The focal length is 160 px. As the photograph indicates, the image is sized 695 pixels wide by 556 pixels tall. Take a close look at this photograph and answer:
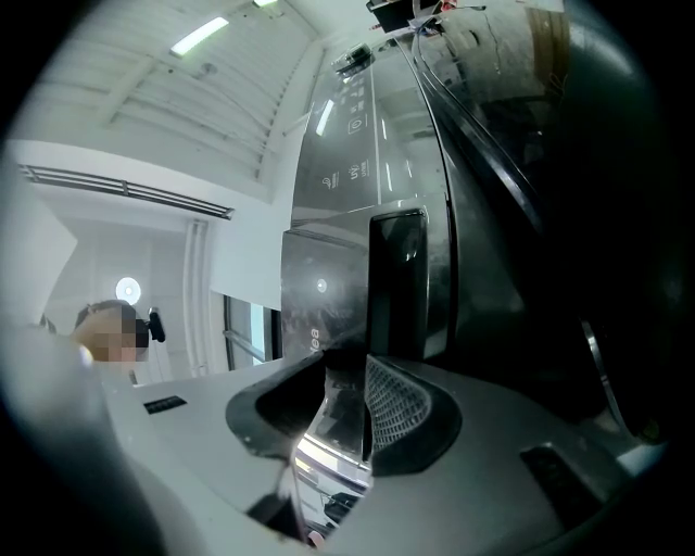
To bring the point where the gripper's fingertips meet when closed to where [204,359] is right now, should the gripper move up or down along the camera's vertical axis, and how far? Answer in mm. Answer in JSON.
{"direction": "down", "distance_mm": 1834}

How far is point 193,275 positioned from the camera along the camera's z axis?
2727 millimetres

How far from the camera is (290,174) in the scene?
5.290 feet

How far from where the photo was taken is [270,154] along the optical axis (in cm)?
176.9

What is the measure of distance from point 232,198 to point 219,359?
345.2cm

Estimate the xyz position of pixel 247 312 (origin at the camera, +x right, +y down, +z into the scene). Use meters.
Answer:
(-1.749, 0.635, 2.576)

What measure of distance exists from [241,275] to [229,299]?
151.0 cm

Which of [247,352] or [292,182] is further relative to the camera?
[247,352]

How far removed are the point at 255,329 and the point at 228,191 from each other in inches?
80.17

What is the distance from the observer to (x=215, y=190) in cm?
128.5

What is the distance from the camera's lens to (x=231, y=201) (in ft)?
5.11

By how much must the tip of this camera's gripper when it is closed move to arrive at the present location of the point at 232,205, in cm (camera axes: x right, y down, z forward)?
(-136.4, -89.1, 154.7)

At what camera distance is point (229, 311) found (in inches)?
119.21

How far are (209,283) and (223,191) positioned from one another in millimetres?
2412

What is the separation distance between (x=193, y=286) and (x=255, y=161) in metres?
2.83

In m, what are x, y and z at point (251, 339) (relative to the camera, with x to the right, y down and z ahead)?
(-1.656, 1.097, 2.502)

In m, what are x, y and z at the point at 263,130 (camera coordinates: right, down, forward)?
(-1.190, -2.049, 1.726)

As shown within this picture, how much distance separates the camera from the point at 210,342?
2748mm

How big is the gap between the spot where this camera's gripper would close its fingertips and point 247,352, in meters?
3.11

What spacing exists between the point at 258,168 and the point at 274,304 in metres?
1.77

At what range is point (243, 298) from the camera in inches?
78.15

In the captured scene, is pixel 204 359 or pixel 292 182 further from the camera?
pixel 204 359

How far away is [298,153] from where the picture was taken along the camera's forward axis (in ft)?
5.21
